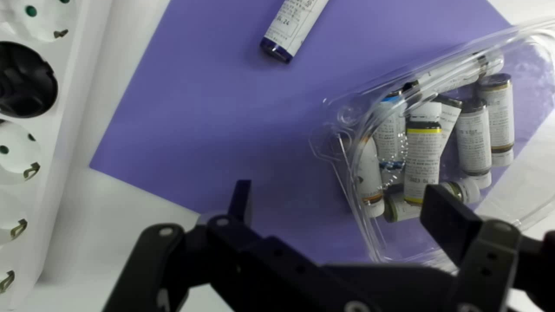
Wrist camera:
The scene depth at the spot at column 400, row 173 is 0.258 metres.
The estimated distance from the spot at column 490, row 75 to the spot at column 330, row 270 is 0.239 metres.
The distance from the camera to the spot at column 253, row 139 is 0.248 metres.
From the lens, the spot at column 490, row 75 is about 0.252 metres away.
The spot at column 330, row 270 appears at a camera distance of 0.095 metres.
Comparing how far the spot at column 49, row 92 and the spot at column 134, row 262 are from the camera, the nearer is the spot at column 134, row 262.
